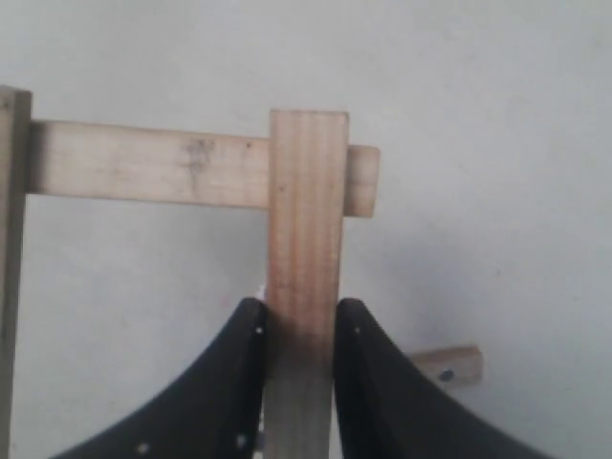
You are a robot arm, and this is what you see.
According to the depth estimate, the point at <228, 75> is nineteen centimetres from the camera.
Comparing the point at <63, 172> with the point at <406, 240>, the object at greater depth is the point at <406, 240>.
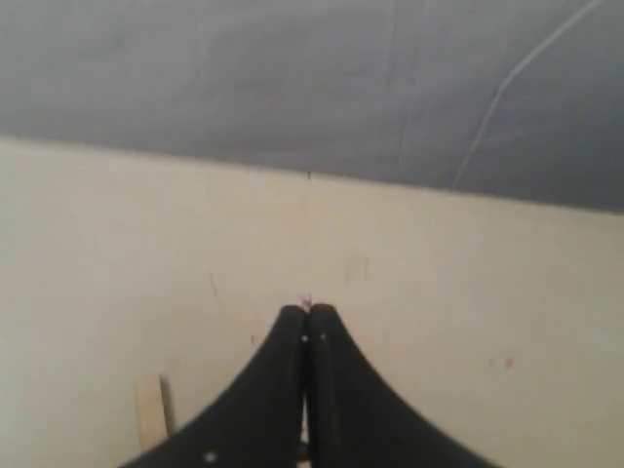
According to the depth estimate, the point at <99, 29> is fifty-six centimetres from the camera.
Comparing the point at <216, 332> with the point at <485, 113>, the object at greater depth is the point at <485, 113>.
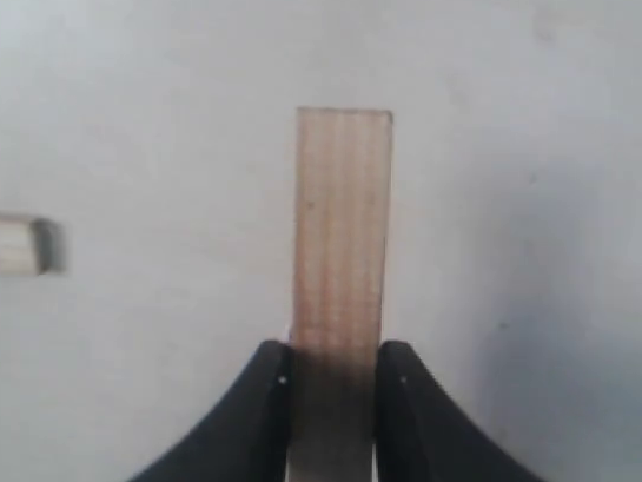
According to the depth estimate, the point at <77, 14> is sixteen centimetres from the camera.
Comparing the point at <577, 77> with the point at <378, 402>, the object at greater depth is the point at <577, 77>.
